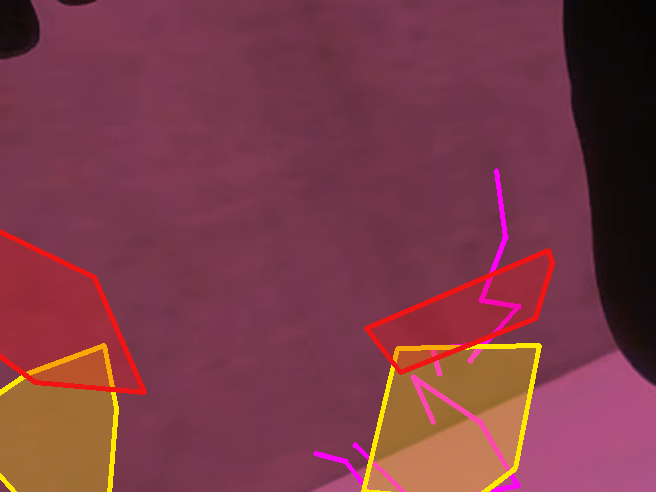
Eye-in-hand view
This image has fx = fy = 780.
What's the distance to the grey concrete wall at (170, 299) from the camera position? 65.1 cm
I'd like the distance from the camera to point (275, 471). 69.2 cm
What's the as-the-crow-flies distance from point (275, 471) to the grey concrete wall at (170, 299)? 18.2 cm
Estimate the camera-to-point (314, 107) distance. 66.6 cm
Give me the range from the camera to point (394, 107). 68.6 cm
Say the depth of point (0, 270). 61.1 cm
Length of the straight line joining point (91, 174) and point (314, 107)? 19.5 cm
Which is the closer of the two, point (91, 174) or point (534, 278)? point (91, 174)
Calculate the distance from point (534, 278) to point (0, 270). 47.7 cm
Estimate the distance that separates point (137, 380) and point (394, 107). 32.5 cm
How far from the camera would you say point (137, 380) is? 65.0 cm
